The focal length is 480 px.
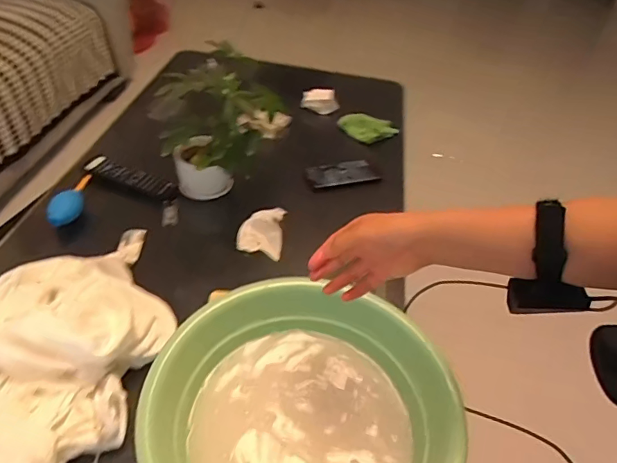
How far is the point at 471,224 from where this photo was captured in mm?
451

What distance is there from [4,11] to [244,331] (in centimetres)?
152.5

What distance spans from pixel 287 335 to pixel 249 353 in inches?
2.32

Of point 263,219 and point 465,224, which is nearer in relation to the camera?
point 465,224

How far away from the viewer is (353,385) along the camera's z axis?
630 millimetres

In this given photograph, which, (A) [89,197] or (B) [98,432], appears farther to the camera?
(A) [89,197]

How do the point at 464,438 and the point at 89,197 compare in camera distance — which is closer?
the point at 464,438

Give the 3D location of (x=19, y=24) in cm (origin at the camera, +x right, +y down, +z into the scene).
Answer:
(-90.7, -65.0, 153.4)

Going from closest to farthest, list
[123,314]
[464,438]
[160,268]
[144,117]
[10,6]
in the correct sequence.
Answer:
[464,438] < [123,314] < [160,268] < [144,117] < [10,6]

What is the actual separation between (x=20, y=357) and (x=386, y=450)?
0.45m

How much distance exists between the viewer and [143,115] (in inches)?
44.36

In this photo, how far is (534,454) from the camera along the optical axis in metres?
0.63

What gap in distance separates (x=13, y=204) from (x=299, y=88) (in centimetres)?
91.5

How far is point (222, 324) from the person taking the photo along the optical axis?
62.8 cm

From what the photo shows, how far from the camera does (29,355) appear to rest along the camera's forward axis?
0.59 metres

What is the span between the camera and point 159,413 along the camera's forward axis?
542 millimetres

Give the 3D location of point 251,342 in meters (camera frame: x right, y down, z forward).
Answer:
(-0.075, 0.148, 0.651)

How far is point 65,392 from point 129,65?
2.03m

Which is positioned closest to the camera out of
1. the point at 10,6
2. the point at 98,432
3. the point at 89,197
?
the point at 98,432

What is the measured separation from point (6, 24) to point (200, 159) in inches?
42.41

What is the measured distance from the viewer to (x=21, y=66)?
1.45m

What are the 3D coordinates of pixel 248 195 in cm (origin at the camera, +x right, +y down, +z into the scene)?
(-12.2, -7.4, 99.5)

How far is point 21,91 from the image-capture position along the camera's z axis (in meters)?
1.44
